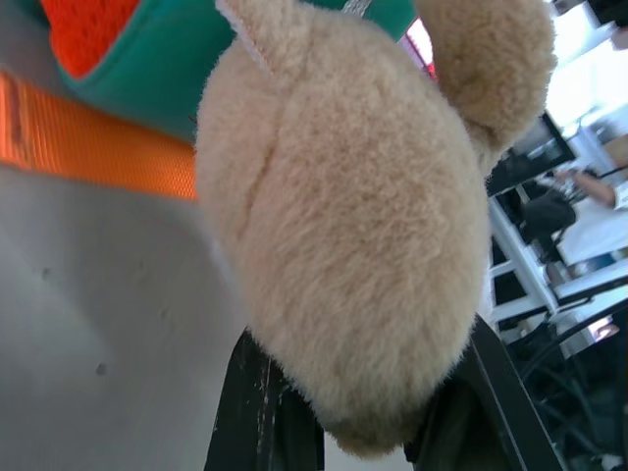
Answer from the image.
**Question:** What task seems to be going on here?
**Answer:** Picking up or moving a stuffed toy

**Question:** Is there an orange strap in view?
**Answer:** Yes, on the left side

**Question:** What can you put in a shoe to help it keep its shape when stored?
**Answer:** Crumpled paper or a shoe tree

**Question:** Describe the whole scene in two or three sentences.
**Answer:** A fuzzy tan stuffed toy fills the middle of the view, with black gripper fingers on either side of its lower end. Behind it are a pale grey surface, an orange strap and some green and red-orange material. The right side shows a blurry, tilted room with frames, cables and part of a person.

**Question:** Which object, the tan plush toy seen at <353, 245> or the point at <86, 413>, has more distance to the camera? Tell me briefly.
**Answer:** The point at <86, 413> is further away.

